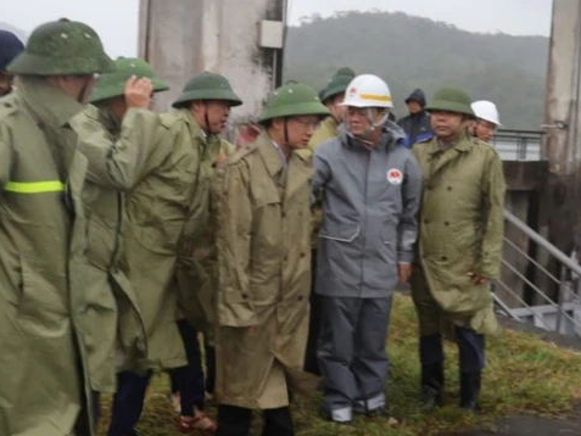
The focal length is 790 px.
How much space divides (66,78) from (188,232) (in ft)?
4.32

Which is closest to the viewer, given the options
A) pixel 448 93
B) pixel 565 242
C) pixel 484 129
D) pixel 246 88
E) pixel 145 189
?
pixel 145 189

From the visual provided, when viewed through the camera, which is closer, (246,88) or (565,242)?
(246,88)

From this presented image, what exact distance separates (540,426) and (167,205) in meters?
2.18

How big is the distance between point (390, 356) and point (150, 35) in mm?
5316

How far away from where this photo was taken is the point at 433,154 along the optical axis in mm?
4283

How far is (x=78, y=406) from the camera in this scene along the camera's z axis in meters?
2.47

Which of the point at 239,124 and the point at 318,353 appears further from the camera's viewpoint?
the point at 239,124

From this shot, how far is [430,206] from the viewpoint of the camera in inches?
165

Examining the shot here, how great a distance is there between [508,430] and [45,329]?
2.49 m

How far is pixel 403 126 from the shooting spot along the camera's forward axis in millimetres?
6444

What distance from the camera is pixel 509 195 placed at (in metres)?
13.3

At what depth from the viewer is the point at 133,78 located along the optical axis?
10.3 ft

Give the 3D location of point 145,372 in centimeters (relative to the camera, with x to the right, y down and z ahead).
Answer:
(-57, 62, 333)

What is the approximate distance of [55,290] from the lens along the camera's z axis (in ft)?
7.83

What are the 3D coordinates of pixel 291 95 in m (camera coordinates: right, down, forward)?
(0.01, -0.53, 3.45)

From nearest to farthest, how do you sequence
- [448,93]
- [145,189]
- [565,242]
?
[145,189] < [448,93] < [565,242]

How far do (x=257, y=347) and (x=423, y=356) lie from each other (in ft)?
4.17

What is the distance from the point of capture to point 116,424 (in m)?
3.49

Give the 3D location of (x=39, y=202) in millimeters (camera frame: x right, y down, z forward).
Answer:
(-695, -44, 2357)

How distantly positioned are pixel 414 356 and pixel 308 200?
6.56ft

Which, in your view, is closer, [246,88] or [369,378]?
[369,378]

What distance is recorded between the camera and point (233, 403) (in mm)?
3329
